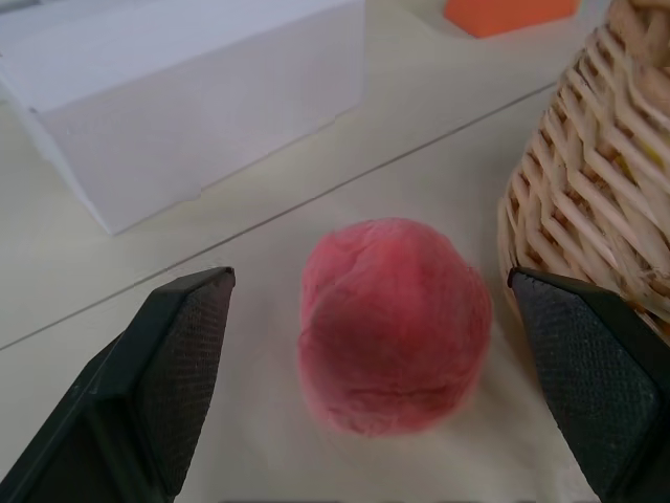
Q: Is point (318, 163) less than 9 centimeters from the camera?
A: no
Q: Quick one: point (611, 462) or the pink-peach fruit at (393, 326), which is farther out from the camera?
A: the pink-peach fruit at (393, 326)
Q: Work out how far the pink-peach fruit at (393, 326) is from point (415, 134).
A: around 16.5 centimeters
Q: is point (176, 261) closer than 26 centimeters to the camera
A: yes
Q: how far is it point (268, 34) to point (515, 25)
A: around 23.1 centimeters
